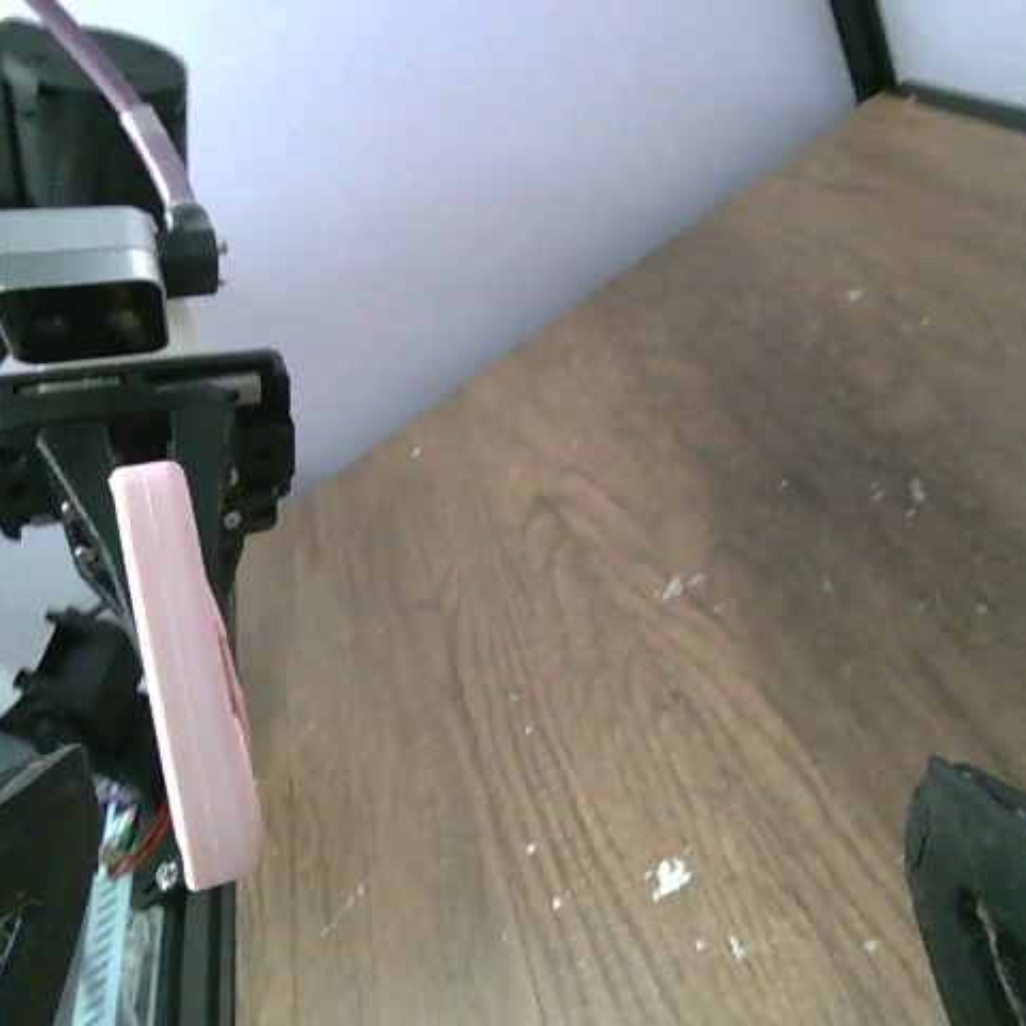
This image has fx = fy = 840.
For the pink case near [182, 640], the width is 14mm.
The longest side of the pink case near [182, 640] is approximately 74mm.
